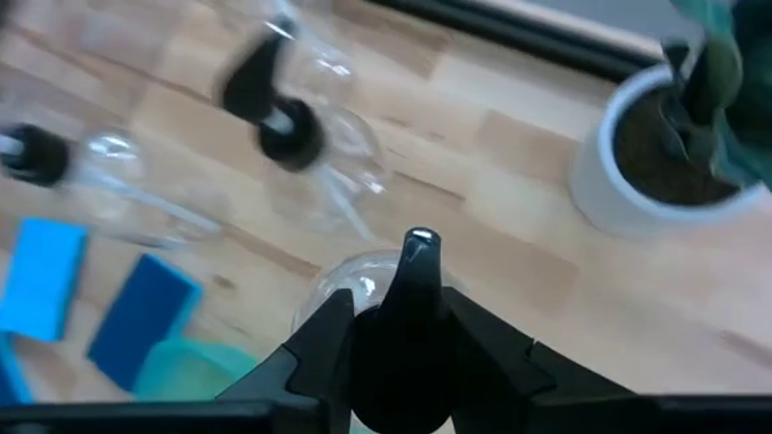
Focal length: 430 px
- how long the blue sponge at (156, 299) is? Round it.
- 11 cm.
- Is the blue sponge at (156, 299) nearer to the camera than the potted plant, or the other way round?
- The potted plant.
